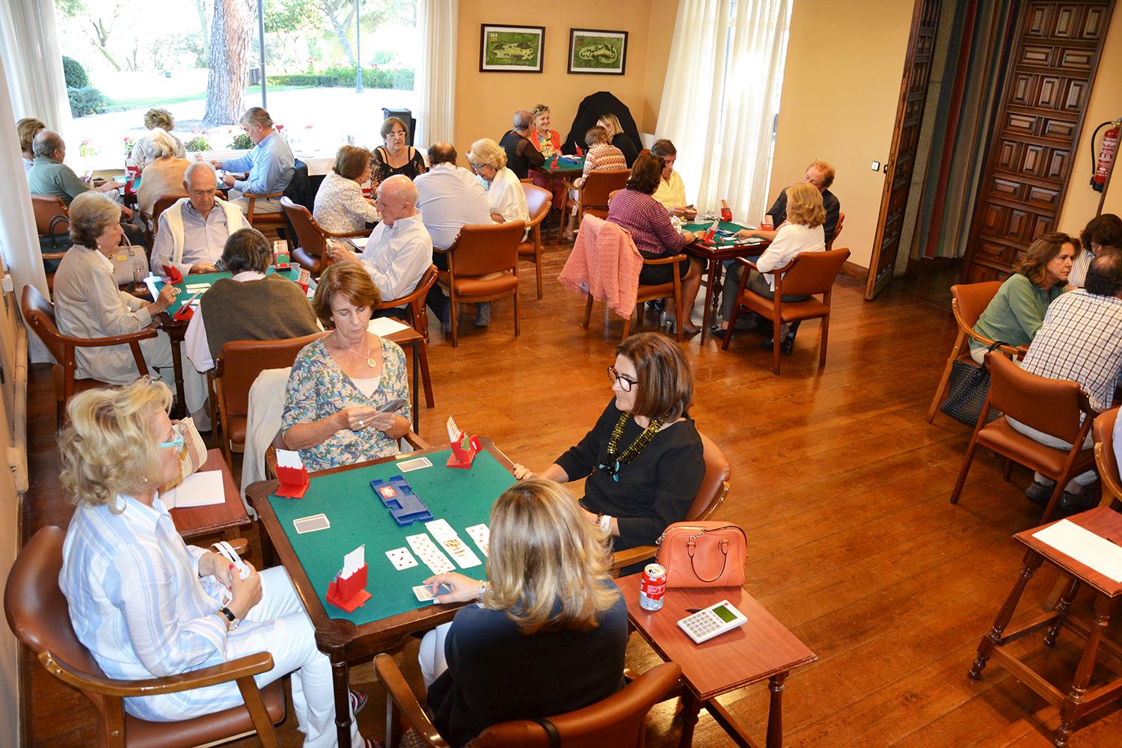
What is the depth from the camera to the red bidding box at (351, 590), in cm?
218.6
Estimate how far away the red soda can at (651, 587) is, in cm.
240.6
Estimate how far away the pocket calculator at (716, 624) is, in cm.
239.3
